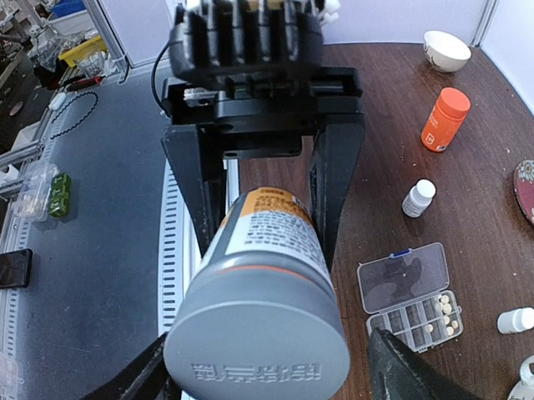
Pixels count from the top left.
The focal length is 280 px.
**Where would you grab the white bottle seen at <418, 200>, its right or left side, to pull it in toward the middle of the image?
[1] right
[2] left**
2

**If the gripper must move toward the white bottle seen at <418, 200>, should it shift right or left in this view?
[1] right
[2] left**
1

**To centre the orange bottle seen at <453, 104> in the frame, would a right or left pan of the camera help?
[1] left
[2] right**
2

